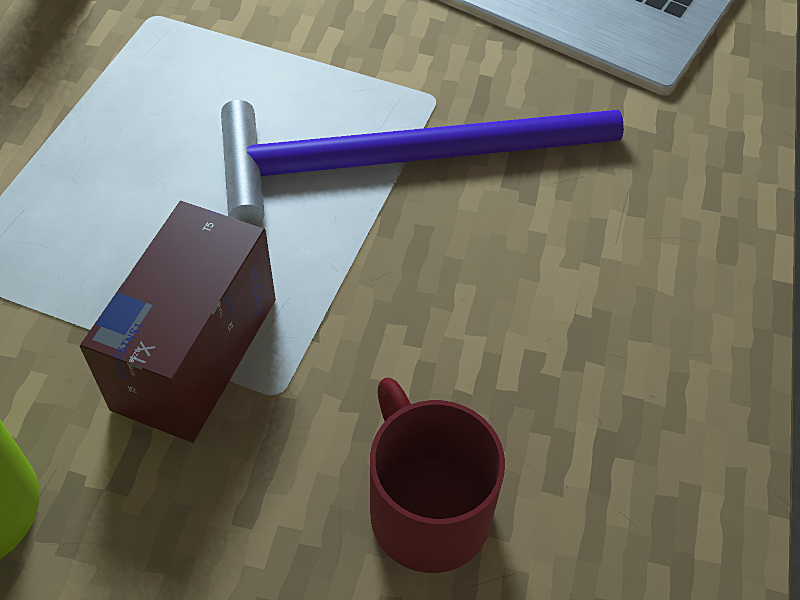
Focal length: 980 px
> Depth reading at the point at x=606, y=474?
about 63.2 cm
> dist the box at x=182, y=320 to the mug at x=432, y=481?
about 18.7 cm
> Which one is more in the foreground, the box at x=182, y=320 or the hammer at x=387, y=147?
the box
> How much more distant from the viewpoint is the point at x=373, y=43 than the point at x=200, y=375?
about 25.3 cm
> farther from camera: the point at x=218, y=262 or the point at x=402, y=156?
the point at x=402, y=156
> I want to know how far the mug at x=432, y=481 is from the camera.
about 62.2 cm
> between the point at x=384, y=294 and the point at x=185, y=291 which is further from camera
the point at x=384, y=294
